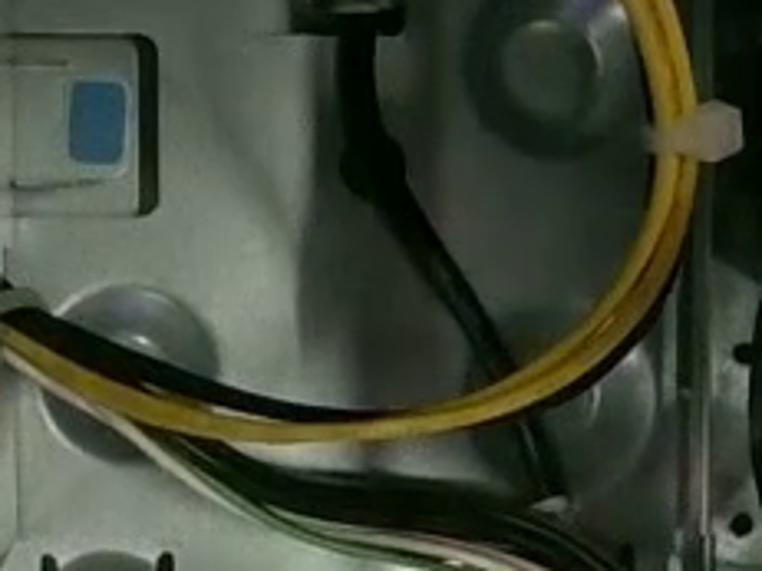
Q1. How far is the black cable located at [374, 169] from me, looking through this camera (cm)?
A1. I'd estimate 19.8 centimeters.

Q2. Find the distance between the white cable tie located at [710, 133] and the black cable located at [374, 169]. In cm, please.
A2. Roughly 7.9 centimeters.

